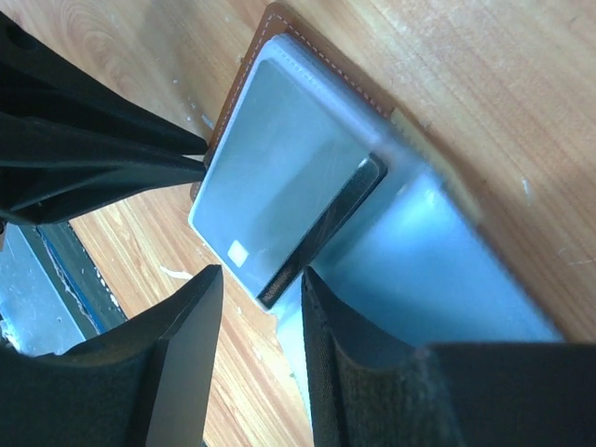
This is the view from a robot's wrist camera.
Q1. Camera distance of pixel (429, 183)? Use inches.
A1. 4.6 in

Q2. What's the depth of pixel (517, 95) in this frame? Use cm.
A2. 10.5 cm

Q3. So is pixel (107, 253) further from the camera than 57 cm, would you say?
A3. no

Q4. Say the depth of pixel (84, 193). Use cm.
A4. 17.3 cm

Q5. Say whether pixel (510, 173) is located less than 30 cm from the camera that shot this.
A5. yes

